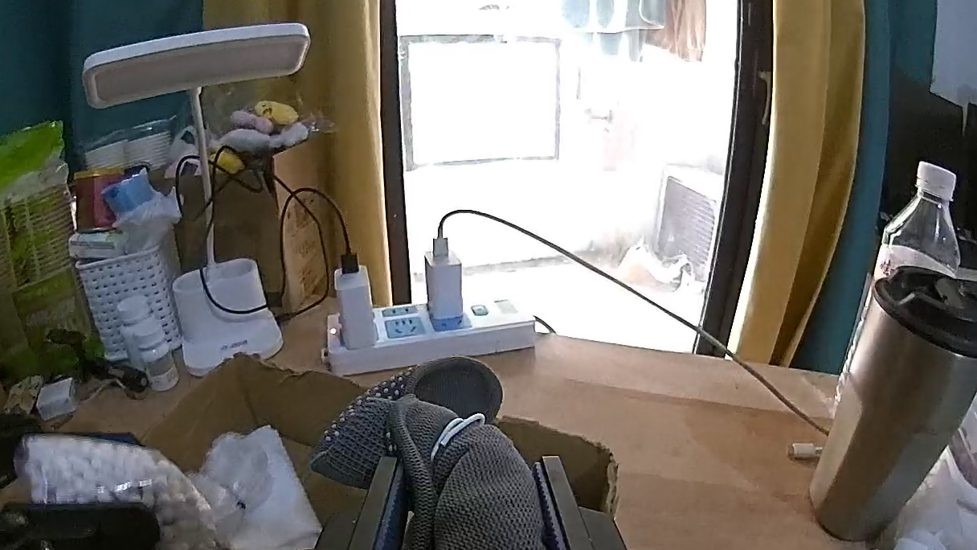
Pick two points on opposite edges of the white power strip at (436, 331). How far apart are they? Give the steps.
Real size ≈ 18.6 cm
Edge pixels: (326, 346), (533, 319)
Size in the image = √((533 - 326)² + (346 - 319)²) = 209 px
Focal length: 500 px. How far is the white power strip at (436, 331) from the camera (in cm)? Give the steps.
Depth = focal length · real size / size in the image = 500 · 18.6 / 209 = 44.5 cm
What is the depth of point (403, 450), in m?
0.121
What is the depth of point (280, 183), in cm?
44.3
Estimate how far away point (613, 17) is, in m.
1.307
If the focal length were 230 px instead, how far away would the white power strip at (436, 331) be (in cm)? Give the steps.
Depth = focal length · real size / size in the image = 230 · 18.6 / 209 = 20.5 cm
